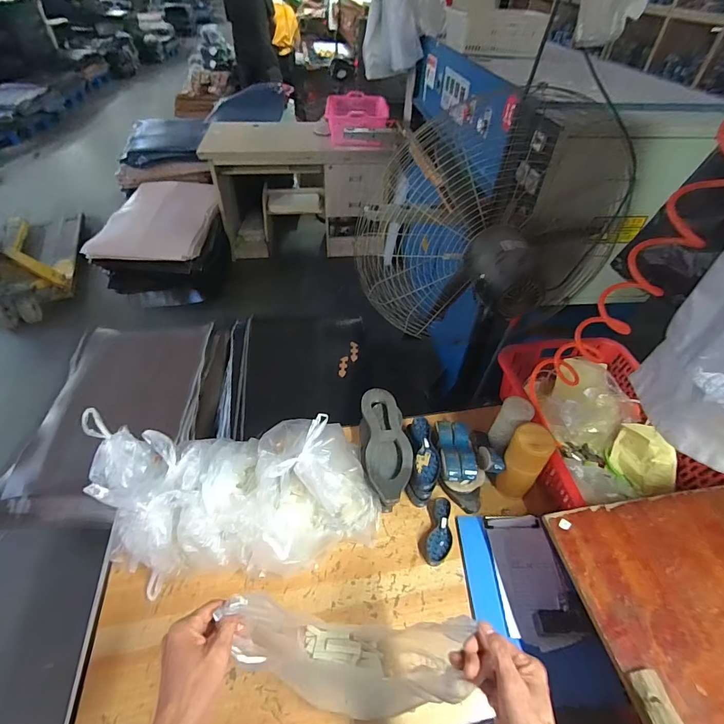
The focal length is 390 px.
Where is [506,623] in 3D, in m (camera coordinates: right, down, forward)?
(0.266, 0.484, 0.725)

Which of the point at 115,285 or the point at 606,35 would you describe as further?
the point at 115,285

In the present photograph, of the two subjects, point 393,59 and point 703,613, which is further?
point 393,59

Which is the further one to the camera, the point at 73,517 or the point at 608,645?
the point at 73,517

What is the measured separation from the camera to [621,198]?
0.891 meters

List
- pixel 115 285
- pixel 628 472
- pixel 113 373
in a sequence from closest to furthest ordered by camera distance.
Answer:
pixel 628 472 < pixel 113 373 < pixel 115 285

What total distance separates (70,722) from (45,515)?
98.2cm

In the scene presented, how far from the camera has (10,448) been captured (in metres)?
1.838

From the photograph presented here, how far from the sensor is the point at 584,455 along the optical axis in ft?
3.043

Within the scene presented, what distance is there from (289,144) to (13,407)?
6.900ft

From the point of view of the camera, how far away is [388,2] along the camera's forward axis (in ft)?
6.140

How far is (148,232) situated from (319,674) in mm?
2360

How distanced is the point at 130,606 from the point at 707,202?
1142 mm

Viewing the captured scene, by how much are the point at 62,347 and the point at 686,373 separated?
270.1 cm

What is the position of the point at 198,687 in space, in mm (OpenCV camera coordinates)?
(-164, 328, 394)

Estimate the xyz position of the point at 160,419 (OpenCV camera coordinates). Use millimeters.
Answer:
(-868, 249, 1686)

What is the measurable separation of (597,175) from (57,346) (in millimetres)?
2636

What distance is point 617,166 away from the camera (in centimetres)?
87.7

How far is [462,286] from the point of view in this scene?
3.472 ft

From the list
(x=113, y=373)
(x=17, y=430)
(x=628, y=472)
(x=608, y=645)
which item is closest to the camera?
(x=608, y=645)

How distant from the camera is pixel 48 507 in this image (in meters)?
1.381

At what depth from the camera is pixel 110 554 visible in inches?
30.77

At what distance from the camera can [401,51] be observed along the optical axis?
2002 millimetres
